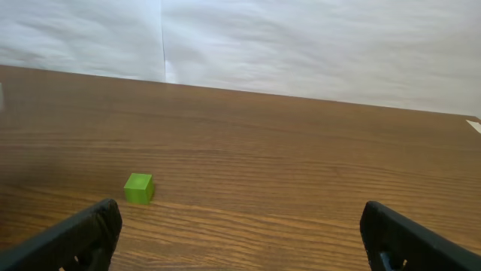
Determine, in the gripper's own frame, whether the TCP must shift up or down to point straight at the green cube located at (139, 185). Move down.
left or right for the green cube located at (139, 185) Should be left.
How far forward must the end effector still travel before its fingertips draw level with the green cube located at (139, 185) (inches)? Approx. 6.4 inches.
